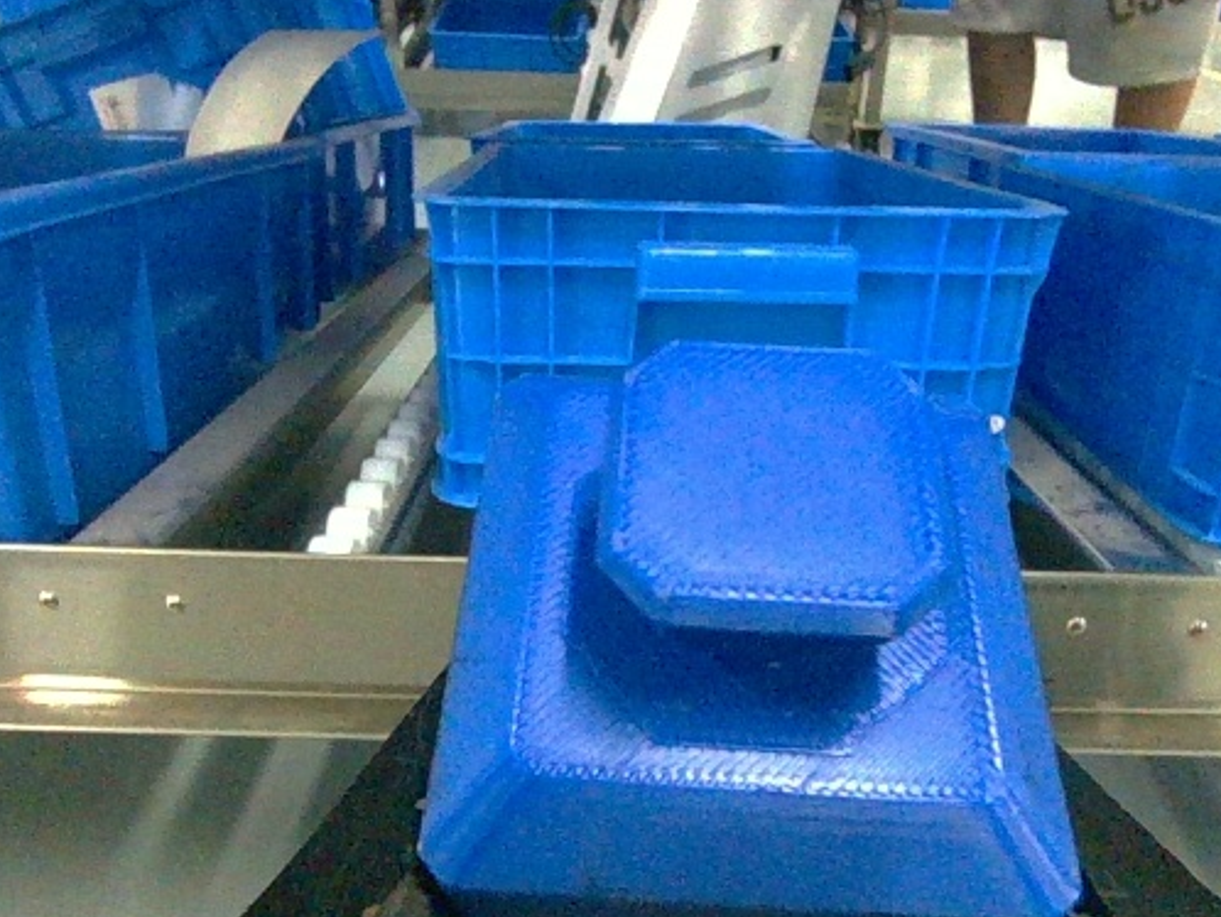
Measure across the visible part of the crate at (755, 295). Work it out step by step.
Real size: about 30.4 cm
Opposite edges: (440, 329), (1044, 265)
Size in the image = sqrt((1044 - 440)^2 + (329 - 265)^2) = 607 px
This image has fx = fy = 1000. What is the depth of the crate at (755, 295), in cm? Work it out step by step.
Depth = focal length * real size / size in the image = 1000 * 30.4 / 607 = 50.1 cm
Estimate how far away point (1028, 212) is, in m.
0.487
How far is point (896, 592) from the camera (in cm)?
5.9
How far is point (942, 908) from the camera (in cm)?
6.4
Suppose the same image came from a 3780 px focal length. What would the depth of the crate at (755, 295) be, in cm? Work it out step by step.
Depth = focal length * real size / size in the image = 3780 * 30.4 / 607 = 189.3 cm
